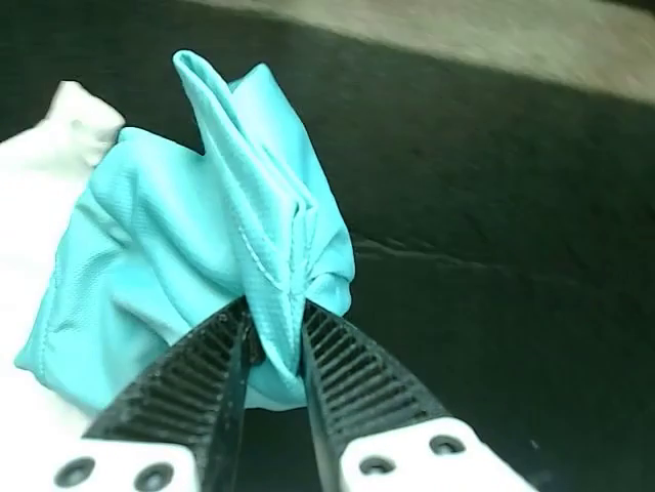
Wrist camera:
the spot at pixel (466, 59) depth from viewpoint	28 cm
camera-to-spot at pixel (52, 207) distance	26 cm
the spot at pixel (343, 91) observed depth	28 cm
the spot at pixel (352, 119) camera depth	28 cm
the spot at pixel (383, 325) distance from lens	28 cm
